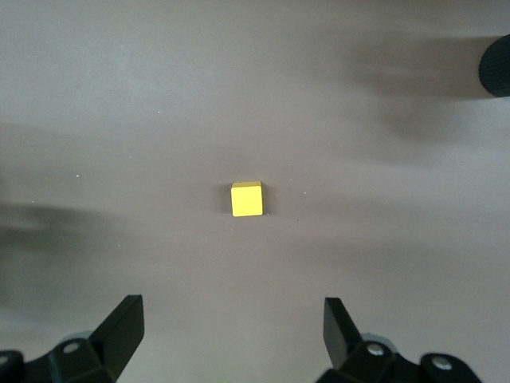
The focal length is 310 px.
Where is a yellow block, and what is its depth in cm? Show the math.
Position in the image: (247, 193)
Edges: (232, 199), (261, 198)
Apparent size = √((261 - 232)² + (199 - 198)²) = 29 px
Actual size ≈ 4.9 cm
Depth = focal length · actual size / apparent size = 310 · 4.9 / 29 = 52.4 cm
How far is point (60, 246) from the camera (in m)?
0.59
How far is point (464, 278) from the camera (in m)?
0.58
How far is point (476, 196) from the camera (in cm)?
55.1
